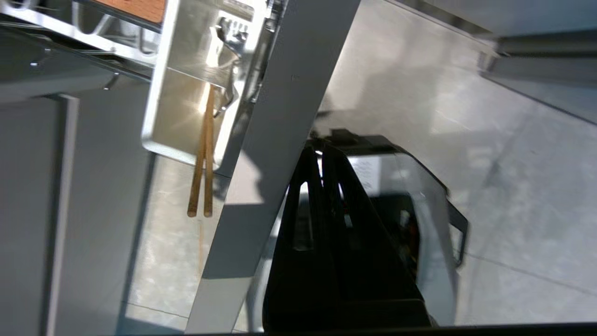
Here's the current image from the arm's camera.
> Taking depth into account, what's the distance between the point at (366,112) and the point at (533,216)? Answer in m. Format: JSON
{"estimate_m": 0.683}
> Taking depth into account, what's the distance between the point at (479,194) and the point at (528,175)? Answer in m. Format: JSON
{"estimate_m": 0.153}
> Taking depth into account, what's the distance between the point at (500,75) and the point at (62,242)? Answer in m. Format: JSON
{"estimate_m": 1.017}
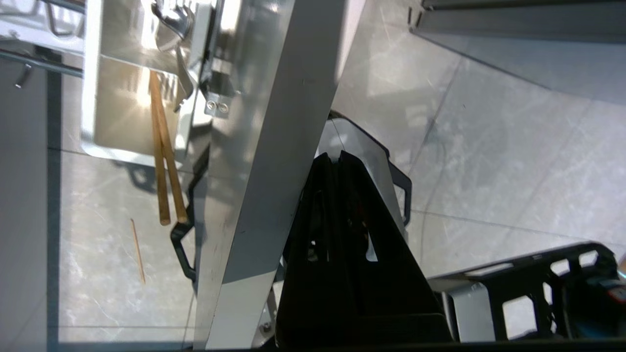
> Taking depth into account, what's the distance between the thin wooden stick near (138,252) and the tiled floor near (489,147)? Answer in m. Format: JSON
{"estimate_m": 1.171}
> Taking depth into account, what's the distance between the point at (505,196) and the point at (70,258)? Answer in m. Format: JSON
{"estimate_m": 1.448}
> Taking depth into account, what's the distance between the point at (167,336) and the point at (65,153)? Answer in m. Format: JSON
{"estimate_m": 0.674}
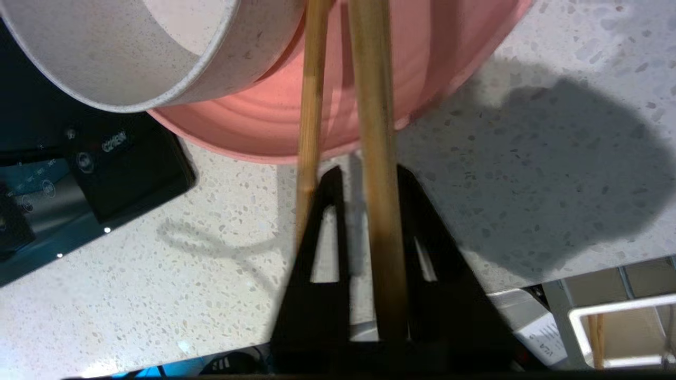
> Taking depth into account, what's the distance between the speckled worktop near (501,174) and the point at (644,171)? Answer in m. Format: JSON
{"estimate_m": 0.046}
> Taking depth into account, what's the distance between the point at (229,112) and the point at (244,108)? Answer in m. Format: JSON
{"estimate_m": 0.008}
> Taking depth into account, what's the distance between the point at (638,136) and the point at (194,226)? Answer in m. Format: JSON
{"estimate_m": 0.219}
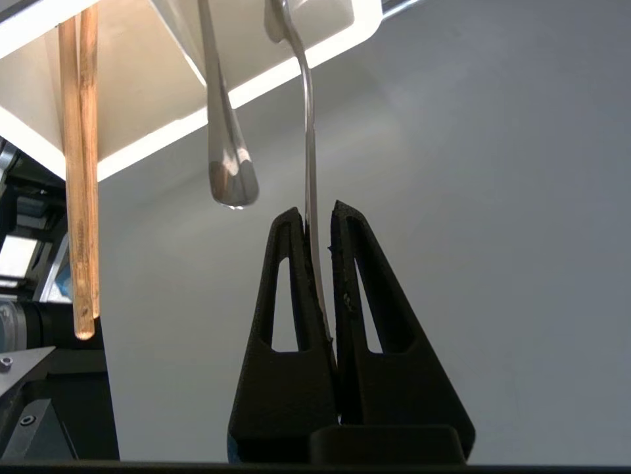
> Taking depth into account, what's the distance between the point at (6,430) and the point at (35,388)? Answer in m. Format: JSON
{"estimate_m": 0.037}
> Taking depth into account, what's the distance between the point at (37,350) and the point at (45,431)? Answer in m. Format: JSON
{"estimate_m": 0.075}
